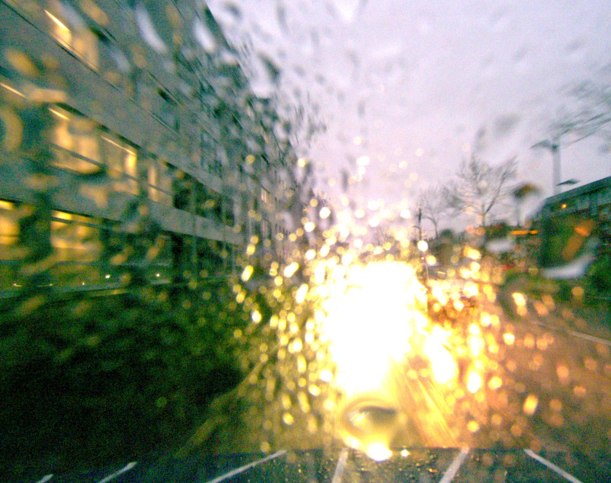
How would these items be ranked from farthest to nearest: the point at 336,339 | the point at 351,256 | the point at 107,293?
the point at 351,256 → the point at 107,293 → the point at 336,339

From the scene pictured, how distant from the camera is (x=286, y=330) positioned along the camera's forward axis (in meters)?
8.75

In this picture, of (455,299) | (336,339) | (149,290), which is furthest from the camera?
(149,290)

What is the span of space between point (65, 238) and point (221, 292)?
244 inches

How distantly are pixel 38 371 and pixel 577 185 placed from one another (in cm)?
1719

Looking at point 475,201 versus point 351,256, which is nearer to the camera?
point 475,201

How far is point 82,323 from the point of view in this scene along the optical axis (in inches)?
355

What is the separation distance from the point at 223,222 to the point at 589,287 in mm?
23275

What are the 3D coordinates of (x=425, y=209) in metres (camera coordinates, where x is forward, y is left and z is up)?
(36.28, -12.69, 3.23)

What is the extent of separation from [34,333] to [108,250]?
10.3 m

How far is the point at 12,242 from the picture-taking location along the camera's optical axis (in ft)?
38.4

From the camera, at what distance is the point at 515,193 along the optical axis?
21670mm

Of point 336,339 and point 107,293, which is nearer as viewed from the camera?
point 336,339

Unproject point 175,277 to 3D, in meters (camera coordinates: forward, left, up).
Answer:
(24.67, 8.40, -2.48)

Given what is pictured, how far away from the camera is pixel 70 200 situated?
13.2 metres

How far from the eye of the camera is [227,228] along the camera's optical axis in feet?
94.0

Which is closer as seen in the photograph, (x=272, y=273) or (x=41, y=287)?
(x=41, y=287)

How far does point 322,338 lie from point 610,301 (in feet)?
31.2

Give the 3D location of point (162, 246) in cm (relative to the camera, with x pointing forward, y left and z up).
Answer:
(2113, 782, -38)

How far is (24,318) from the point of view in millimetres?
9826

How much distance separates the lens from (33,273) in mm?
11670

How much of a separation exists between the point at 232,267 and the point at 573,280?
24211 millimetres

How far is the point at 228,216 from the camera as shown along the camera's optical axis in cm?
3215
